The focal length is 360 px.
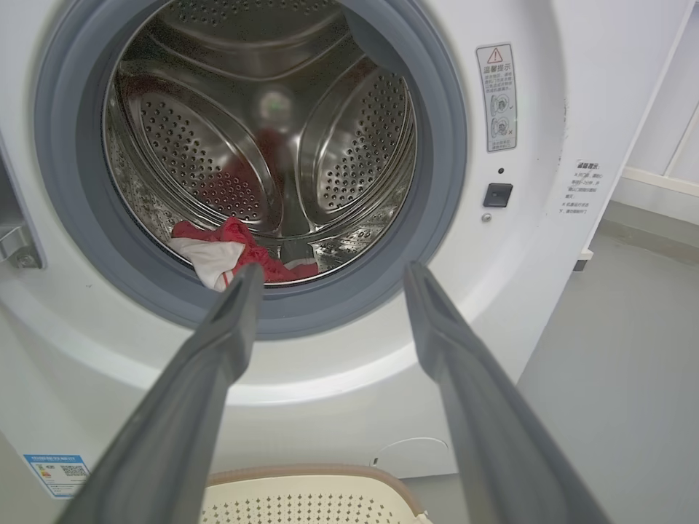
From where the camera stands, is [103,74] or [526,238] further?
[526,238]

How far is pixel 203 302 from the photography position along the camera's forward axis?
36.7 centimetres

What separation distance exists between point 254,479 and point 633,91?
0.534 metres

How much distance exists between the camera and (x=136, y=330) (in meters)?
0.355

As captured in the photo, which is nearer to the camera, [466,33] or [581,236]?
[466,33]

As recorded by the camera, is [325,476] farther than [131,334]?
Yes

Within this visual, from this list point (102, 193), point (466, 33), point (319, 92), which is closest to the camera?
point (466, 33)

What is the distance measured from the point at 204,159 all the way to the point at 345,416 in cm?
51.7

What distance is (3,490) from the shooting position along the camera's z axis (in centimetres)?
49.4

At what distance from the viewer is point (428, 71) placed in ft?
0.845

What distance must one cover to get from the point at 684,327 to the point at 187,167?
1317 mm

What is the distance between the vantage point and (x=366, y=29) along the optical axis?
279mm

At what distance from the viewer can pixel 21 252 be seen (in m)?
0.290

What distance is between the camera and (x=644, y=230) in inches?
54.90

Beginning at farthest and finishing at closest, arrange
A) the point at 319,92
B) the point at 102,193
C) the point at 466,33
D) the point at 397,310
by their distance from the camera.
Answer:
the point at 319,92 > the point at 397,310 > the point at 102,193 > the point at 466,33

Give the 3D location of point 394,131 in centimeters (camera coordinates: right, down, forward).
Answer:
(8.6, -25.3, 68.9)

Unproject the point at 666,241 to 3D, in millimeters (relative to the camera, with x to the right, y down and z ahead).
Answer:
(1206, -76, 1348)

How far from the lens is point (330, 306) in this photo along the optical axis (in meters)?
0.374

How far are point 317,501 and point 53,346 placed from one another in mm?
350

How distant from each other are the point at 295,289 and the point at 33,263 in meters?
0.254

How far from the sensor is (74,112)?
0.804 feet

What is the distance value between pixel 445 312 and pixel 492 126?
0.258 m

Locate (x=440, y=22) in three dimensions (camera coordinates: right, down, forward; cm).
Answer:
(6.4, -16.9, 24.5)
